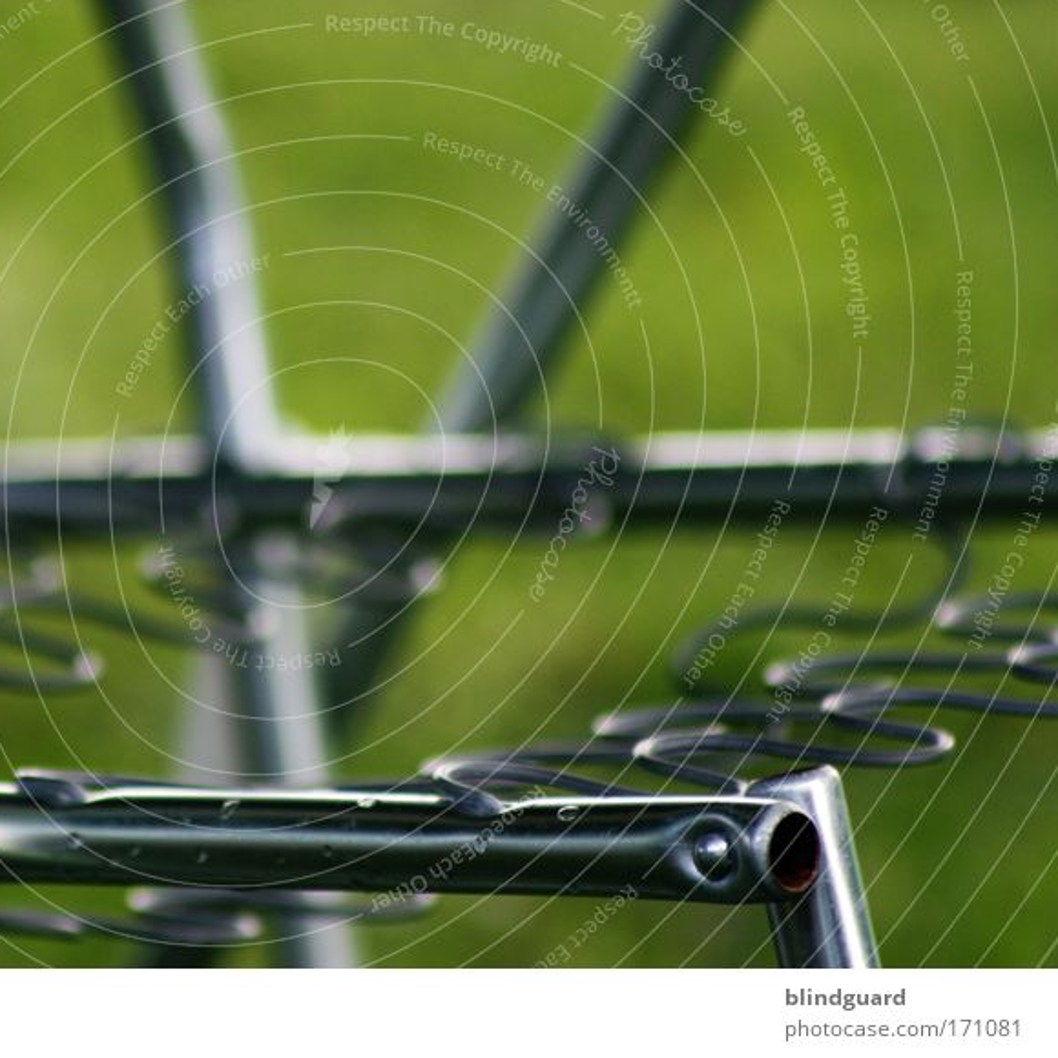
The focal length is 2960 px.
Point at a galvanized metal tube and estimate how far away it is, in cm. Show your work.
Location: (834, 887)
Edges: (810, 770), (832, 967)
Size in the image = sqrt((832 - 810)**2 + (967 - 770)**2) = 198 px
Actual size ~ 4.1 cm
Distance = focal length * actual size / size in the image = 2960 * 4.1 / 198 = 61.3 cm
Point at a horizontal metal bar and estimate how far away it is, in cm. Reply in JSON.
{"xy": [378, 486], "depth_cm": 90.9}
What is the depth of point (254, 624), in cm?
94.9
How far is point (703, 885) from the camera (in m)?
0.614
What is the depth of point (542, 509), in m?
0.926
